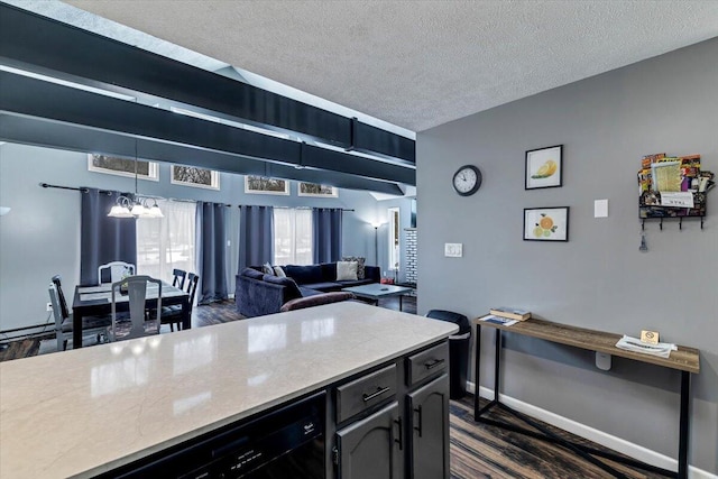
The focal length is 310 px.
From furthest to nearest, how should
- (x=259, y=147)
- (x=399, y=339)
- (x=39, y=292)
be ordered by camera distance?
(x=39, y=292), (x=259, y=147), (x=399, y=339)

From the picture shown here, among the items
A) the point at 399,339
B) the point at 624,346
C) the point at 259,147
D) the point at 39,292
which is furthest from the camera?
the point at 39,292

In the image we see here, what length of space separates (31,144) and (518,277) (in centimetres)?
494

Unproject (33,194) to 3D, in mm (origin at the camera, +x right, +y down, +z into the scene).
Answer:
(-4814, -663, 4637)

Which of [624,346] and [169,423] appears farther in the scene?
[624,346]

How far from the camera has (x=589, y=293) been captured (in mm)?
2146

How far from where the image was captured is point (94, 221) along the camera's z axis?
518 cm

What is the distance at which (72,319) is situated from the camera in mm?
3350

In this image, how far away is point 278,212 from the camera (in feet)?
26.0

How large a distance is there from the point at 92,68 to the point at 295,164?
2.42 metres

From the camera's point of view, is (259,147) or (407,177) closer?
(259,147)

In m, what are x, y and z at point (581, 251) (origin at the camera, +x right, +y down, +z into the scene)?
(1.55, 0.09, 2.18)

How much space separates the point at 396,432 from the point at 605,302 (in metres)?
1.71

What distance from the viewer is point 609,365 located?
2.04 m

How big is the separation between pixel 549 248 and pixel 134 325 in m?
3.84

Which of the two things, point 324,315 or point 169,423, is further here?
point 324,315

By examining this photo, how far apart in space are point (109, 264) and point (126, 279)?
2.84 meters

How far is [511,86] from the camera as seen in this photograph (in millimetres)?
2254

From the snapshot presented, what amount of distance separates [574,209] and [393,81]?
1560 millimetres

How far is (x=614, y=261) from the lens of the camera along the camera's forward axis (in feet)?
6.71

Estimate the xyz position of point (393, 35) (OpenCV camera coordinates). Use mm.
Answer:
(182, -1084, 1666)

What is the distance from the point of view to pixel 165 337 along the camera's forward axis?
4.87 ft

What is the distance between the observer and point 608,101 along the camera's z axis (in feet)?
6.77
